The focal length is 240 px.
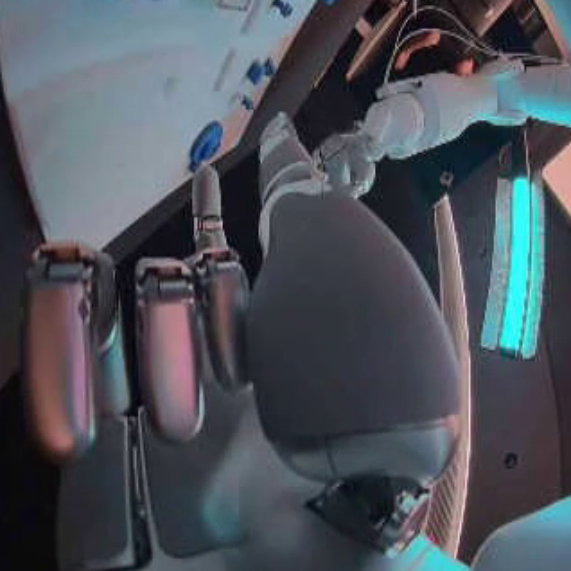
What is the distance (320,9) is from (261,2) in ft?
0.662

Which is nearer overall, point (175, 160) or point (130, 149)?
point (130, 149)

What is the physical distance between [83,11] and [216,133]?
0.827 feet

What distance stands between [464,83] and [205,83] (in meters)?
0.487

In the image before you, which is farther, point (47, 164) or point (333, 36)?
point (333, 36)

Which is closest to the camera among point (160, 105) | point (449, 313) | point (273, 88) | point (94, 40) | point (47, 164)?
point (94, 40)

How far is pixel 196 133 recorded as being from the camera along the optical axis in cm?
28.1

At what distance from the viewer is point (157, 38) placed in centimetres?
11.7

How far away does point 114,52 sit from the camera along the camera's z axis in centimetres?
9.6

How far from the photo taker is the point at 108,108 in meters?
0.125

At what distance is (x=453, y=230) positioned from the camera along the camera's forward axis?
237.6 centimetres

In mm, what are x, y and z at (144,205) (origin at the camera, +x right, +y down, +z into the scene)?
(-198, -85, 293)

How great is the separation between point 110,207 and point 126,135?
0.086 metres

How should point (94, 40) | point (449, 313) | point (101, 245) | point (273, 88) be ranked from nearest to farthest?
point (94, 40)
point (101, 245)
point (273, 88)
point (449, 313)

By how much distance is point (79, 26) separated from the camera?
0.064 metres

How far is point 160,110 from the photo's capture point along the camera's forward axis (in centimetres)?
18.2

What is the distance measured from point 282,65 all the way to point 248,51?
16.1 centimetres

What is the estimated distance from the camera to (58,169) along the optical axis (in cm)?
11.7

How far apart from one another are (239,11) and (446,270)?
274.6 centimetres

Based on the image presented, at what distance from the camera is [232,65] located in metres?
0.224

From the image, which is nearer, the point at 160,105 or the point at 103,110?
the point at 103,110

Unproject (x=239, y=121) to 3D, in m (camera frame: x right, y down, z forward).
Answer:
(-0.080, -0.235, 0.384)

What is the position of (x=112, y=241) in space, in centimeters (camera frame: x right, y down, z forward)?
(-23.8, -4.1, 27.5)
